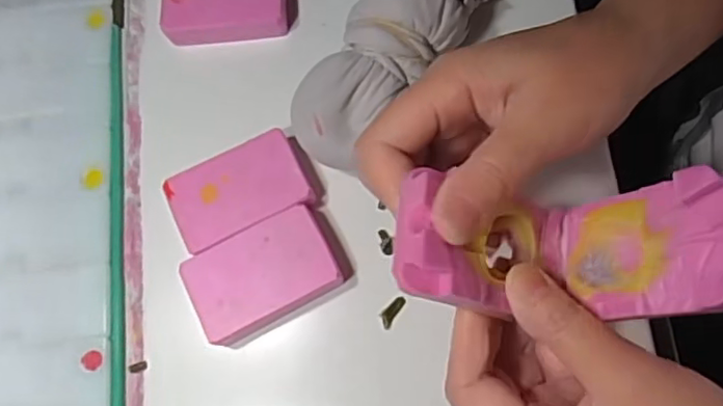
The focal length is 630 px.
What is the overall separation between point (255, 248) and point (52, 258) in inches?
4.27

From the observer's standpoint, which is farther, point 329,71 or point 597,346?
point 329,71

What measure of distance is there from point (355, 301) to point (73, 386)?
14.3cm

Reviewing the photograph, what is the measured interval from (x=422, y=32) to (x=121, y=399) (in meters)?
0.23

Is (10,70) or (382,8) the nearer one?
(382,8)

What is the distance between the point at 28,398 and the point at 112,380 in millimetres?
40

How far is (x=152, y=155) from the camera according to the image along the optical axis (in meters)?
0.36

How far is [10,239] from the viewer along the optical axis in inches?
13.70

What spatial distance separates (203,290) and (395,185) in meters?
0.13

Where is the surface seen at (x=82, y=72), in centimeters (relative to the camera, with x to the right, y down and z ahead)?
(-15.6, -7.4, 37.1)

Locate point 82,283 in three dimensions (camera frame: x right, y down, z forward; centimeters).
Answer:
(-14.1, 4.1, 33.9)

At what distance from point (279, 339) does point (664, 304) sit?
0.19 meters

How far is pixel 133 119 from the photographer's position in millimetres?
370

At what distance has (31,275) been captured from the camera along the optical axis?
1.119 feet

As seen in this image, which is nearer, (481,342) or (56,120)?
(481,342)

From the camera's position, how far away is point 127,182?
361mm

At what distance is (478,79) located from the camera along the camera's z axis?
0.746 feet

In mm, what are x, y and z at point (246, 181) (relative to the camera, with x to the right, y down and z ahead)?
(-58, -11, 331)

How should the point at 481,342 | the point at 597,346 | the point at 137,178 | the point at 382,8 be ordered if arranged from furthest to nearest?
the point at 137,178, the point at 382,8, the point at 481,342, the point at 597,346

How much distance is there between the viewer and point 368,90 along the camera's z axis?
307 mm

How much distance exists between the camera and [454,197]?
0.21m

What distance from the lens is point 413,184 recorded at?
22.2 cm

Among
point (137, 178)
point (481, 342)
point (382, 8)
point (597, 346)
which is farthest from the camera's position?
point (137, 178)
